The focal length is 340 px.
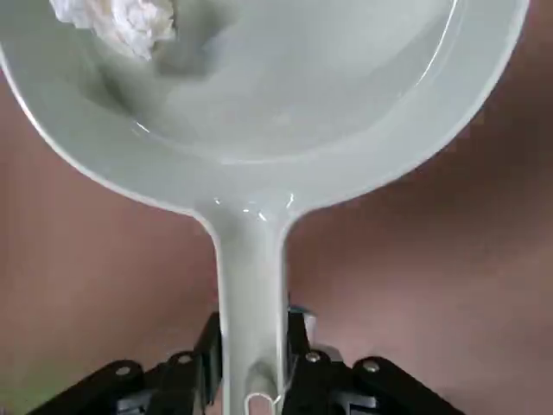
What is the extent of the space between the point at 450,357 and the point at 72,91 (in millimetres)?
441

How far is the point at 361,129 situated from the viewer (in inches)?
6.77

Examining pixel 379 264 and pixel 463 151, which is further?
pixel 379 264

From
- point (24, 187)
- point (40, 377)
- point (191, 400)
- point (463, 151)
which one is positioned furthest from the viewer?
point (40, 377)

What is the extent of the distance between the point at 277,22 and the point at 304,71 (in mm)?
27

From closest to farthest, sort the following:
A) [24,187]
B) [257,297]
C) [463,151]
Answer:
[257,297], [463,151], [24,187]

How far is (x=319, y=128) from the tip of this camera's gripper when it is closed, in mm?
104

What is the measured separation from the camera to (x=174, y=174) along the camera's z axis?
16.4 cm

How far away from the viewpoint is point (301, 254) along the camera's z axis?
1.286ft

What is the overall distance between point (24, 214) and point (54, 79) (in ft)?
1.240

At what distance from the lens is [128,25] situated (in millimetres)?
166

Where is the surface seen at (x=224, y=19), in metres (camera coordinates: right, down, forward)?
(-0.027, -0.096, 0.168)

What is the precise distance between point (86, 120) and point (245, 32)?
0.295 feet

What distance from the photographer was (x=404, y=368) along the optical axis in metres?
0.398

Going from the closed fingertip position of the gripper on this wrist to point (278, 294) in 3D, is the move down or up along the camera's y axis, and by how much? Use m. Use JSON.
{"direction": "up", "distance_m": 0.020}

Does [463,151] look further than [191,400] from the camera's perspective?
Yes

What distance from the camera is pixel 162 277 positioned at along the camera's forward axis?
1.405ft

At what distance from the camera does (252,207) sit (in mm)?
150

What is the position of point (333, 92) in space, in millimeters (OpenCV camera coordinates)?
(29, -60, 173)

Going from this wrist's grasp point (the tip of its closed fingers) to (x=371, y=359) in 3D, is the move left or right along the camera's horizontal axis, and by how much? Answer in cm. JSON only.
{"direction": "right", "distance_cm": 3.8}

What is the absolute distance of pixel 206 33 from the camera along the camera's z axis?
17.0 cm

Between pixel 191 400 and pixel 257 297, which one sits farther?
pixel 257 297

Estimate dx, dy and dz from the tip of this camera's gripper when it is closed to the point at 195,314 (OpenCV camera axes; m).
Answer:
(-0.097, 0.081, 0.275)

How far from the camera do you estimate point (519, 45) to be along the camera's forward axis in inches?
12.52

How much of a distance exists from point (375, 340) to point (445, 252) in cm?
13.2

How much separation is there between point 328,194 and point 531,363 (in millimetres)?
391

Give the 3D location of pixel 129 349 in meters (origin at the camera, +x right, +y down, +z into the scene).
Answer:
(-0.205, 0.194, 0.458)
